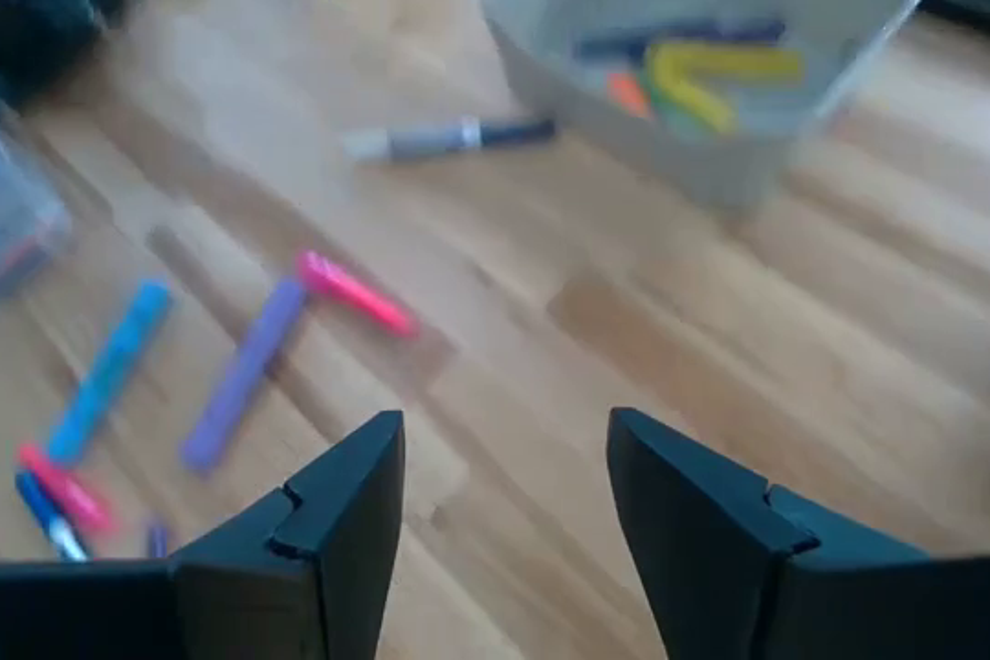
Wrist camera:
<question>Looking at the image, how far left or right of the fingertips is the purple marker at pixel (x=244, y=376)? No need to be exact.</question>
<answer>left by 5 in</answer>
<question>can u tell if the pink marker at pixel (x=354, y=294) is left or right of gripper</question>
<answer>left</answer>
<question>how far away is the pink marker at pixel (x=354, y=294) from the camera in this shot
No need to be exact.</question>
<answer>14 in</answer>
<question>If we only count the gripper's forward direction, how far is the purple marker at pixel (x=244, y=376) from the fingertips? No need to be exact.</question>
<answer>9 in</answer>
